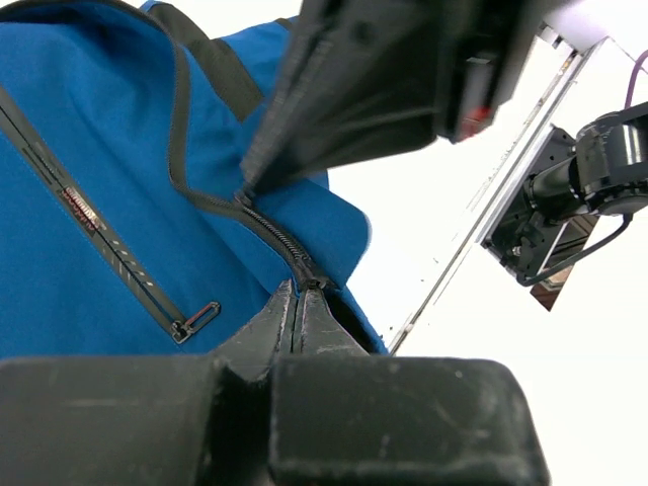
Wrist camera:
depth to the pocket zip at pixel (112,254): 24.5 cm
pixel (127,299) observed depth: 24.3 cm
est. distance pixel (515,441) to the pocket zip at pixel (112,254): 25.8 cm
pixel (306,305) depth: 11.7 cm
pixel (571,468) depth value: 41.2 cm
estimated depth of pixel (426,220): 42.7 cm
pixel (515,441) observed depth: 3.0 cm
